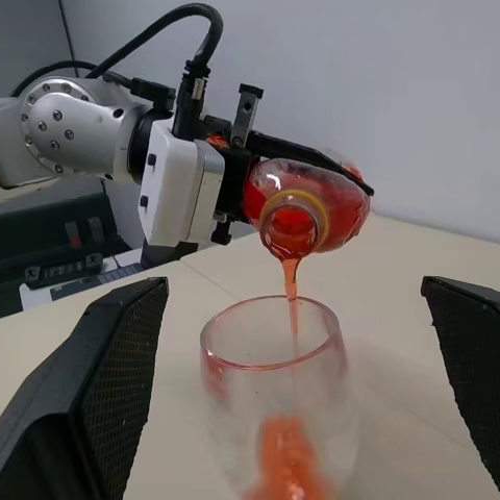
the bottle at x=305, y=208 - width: 5 cm
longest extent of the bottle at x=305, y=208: 7 cm
